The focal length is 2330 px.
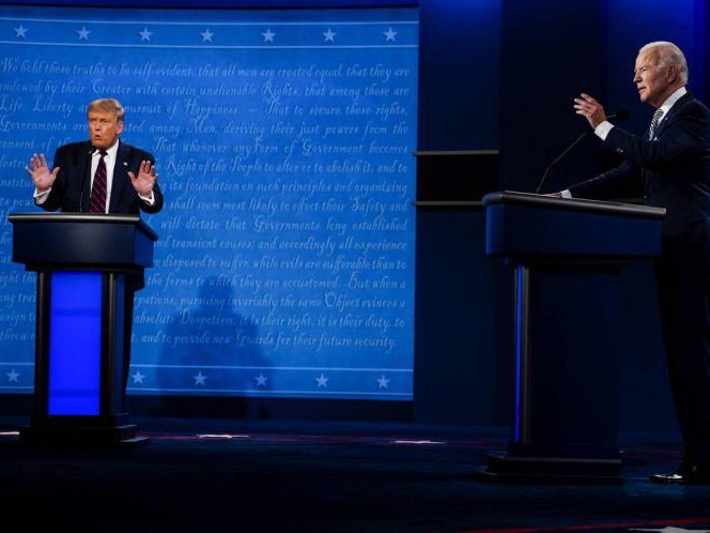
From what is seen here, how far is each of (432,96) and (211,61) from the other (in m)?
1.41

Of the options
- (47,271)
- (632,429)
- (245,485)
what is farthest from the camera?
(632,429)

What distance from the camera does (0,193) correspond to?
14.3 m

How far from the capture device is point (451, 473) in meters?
8.26

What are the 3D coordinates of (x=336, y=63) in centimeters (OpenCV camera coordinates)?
(-11, -123, 1421)

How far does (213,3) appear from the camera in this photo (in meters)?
14.3

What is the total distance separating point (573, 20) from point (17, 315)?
150 inches

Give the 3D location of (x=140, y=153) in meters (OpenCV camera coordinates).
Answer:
(-0.99, -0.52, 10.80)

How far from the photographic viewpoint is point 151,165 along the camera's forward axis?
10.5 m

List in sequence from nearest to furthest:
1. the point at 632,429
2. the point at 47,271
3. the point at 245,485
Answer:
1. the point at 245,485
2. the point at 47,271
3. the point at 632,429

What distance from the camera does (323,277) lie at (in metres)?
14.2

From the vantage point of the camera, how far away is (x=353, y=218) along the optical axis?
14.2 metres

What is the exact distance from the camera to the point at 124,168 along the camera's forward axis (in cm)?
1070

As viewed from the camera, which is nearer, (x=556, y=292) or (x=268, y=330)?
(x=556, y=292)

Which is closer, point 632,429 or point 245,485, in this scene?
point 245,485

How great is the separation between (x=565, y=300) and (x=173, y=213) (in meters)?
6.66

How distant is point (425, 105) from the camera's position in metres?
14.0

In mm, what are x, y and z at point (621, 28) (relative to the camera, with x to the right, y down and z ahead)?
(1539, -1373, 13469)

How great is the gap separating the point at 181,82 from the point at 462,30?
177cm

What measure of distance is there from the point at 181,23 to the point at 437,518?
341 inches

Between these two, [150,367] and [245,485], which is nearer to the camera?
[245,485]

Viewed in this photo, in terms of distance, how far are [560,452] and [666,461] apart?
1816 millimetres

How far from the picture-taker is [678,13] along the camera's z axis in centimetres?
1334
